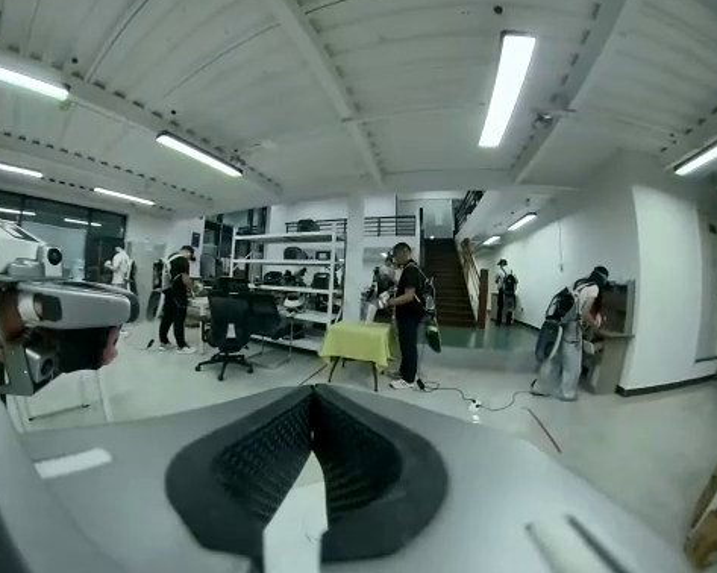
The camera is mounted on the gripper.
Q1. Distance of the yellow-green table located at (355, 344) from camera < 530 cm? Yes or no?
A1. Yes

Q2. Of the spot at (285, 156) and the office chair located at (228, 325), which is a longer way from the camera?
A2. Looks like the spot at (285, 156).

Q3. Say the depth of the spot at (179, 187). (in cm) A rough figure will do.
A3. It's about 356 cm away.

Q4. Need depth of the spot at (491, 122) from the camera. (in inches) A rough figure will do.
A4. Looks like 62 in.

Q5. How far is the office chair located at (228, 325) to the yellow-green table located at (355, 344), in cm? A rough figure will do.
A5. My estimate is 145 cm.

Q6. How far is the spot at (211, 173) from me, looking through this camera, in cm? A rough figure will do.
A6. About 318 cm from the camera.

